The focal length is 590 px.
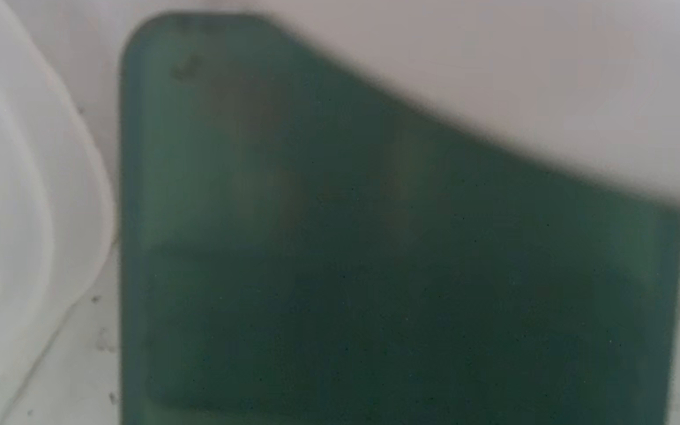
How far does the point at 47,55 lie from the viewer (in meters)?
0.100

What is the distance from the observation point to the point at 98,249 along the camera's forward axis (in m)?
0.107

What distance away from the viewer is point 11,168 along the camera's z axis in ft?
0.346

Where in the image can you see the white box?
[541, 29]

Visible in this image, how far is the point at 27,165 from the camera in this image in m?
0.105

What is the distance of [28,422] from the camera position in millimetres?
117
